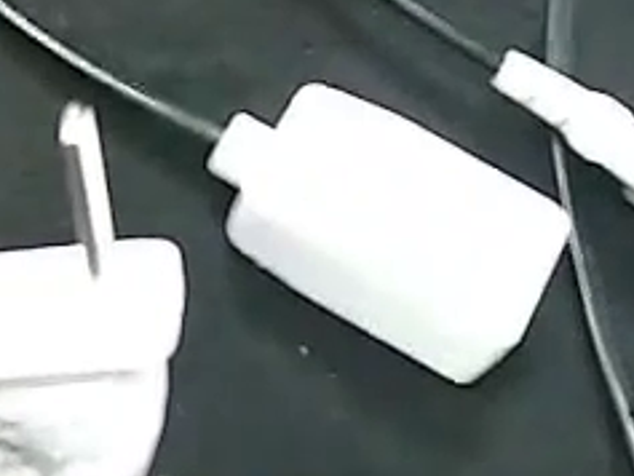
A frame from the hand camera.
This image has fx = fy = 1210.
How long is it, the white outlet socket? ~5.7 cm
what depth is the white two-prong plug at ~10.1 cm
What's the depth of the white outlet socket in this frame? ~19.0 cm
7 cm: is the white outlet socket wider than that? No
